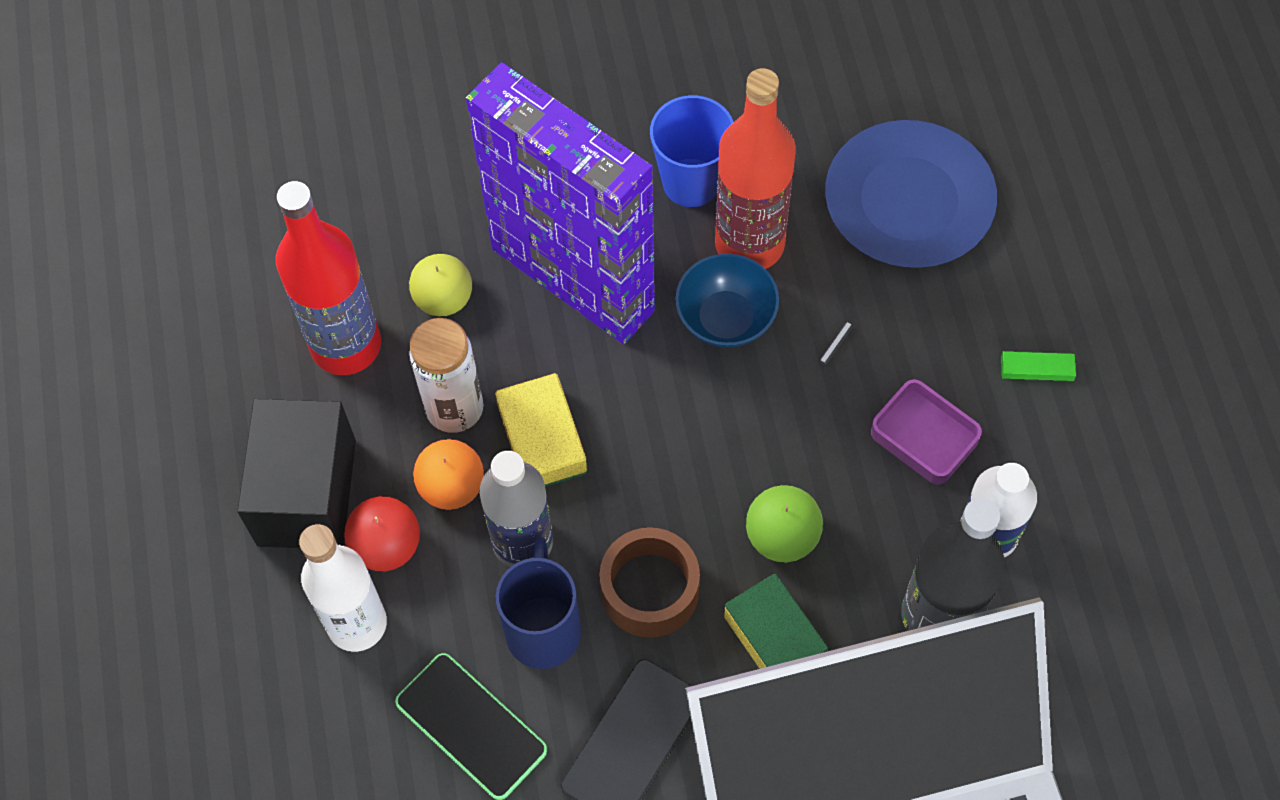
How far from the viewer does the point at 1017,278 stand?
1997 mm

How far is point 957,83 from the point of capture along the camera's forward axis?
210.3 centimetres

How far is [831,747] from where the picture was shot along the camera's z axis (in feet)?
5.549

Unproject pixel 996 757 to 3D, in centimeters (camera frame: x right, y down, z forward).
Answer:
(33.3, 33.4, 173.8)

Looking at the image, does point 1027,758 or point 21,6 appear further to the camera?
point 21,6

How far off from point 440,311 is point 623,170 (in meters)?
0.326

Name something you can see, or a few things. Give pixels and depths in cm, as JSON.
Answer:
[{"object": "mug", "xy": [539, 608], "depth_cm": 184.4}]

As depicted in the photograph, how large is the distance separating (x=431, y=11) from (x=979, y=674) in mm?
1005

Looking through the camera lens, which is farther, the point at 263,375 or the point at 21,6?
the point at 21,6

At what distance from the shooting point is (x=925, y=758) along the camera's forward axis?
172.1 cm

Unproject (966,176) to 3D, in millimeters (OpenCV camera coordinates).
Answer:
(358, -245, 2039)

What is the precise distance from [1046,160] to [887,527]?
0.477 meters

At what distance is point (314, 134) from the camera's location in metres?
2.086

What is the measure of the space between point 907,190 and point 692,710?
68.9 centimetres

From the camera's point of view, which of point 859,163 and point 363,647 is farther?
point 859,163

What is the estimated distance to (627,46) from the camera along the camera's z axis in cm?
213.0

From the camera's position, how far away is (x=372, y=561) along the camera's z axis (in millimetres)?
1821

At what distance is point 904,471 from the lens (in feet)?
6.248
